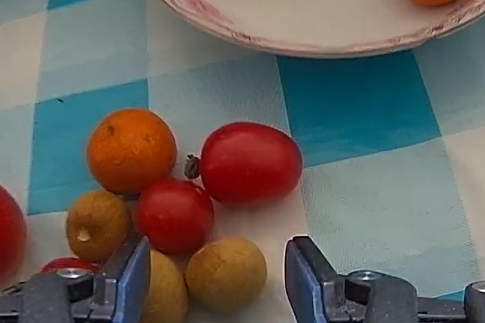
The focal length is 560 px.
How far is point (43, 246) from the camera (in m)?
0.212
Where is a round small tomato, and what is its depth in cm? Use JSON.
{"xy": [174, 217], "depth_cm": 18.5}
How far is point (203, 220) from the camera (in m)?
0.187
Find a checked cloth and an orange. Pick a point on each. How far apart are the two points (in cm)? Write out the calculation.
Checked cloth: at (473, 138), depth ≈ 19.0 cm
Orange: at (130, 151), depth ≈ 19.5 cm
Gap in the image plane ≈ 12.5 cm
Depth gap = 19.5 - 19.0 = 0.5 cm
Straight-line distance = √(gap in the image plane² + depth gap²) = √(12.5² + 0.5²) = 12.5 cm
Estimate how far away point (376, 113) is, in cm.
20.7
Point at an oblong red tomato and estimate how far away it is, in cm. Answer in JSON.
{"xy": [250, 162], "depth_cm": 18.6}
